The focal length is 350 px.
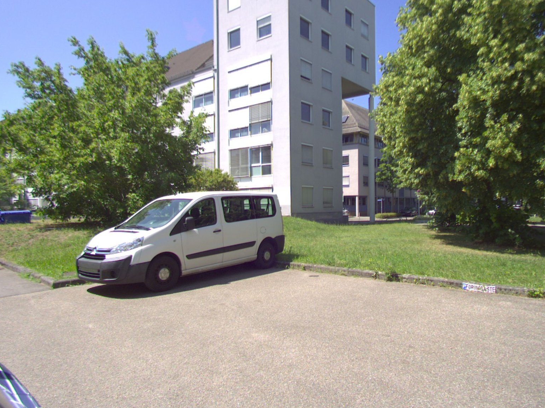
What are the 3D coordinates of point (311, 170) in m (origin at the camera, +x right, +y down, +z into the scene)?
(2.94, -2.46, 26.48)

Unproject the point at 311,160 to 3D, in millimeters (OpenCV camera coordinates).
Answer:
(2962, -3208, 26755)

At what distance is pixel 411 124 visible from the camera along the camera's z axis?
11802mm

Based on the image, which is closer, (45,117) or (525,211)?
(525,211)

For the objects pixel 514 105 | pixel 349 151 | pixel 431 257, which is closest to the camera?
pixel 431 257

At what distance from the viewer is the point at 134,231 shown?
247 inches

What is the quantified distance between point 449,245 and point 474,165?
2448mm

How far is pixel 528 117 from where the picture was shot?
9566 millimetres

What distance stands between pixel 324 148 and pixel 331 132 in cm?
159

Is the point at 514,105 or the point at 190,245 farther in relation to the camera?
the point at 514,105

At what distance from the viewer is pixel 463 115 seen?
10451mm

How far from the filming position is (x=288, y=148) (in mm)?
24804

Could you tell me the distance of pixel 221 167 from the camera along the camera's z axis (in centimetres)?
2369

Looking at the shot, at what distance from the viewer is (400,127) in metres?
12.4

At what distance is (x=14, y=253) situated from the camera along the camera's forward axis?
407 inches

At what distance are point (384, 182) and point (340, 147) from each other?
30319 mm

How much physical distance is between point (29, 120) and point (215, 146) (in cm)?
1475

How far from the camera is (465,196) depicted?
1135 centimetres

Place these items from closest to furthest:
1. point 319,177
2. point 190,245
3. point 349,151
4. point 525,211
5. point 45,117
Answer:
point 190,245 → point 525,211 → point 45,117 → point 319,177 → point 349,151

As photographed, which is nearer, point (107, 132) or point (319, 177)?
point (107, 132)

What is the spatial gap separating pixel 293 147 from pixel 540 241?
52.8ft

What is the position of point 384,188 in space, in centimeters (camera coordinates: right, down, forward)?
(1839, -249, 5708)

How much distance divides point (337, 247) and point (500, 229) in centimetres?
603
